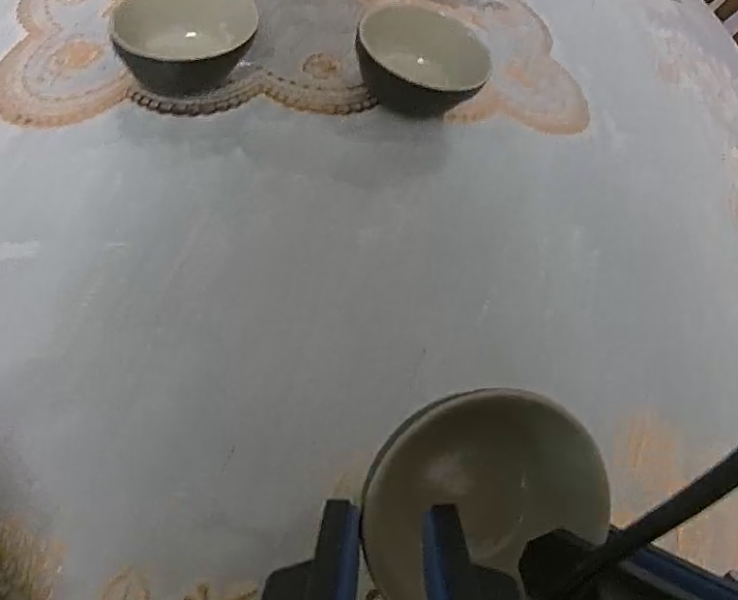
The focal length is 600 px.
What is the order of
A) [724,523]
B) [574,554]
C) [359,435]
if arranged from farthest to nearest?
1. [724,523]
2. [359,435]
3. [574,554]

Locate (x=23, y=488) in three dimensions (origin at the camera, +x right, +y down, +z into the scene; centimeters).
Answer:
(-10.4, 5.3, 14.8)

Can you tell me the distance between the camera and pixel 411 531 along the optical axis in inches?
5.18

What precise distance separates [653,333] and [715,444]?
0.06m

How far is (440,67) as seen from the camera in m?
0.26

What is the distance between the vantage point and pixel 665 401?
0.736 ft

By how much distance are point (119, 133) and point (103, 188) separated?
0.03m

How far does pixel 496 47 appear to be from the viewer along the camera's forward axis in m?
0.30

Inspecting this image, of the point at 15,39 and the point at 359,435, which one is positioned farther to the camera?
the point at 15,39

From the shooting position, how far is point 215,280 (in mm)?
196

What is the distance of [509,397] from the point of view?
131 millimetres

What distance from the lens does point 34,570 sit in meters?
0.14

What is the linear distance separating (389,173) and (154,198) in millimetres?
93

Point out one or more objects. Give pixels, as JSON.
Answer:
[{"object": "lace-patterned cloth", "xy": [181, 288]}]

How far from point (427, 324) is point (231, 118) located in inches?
4.53

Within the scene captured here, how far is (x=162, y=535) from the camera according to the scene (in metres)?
0.15

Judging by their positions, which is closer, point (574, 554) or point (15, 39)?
point (574, 554)

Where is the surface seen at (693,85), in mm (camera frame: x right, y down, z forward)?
(232, -162, 364)
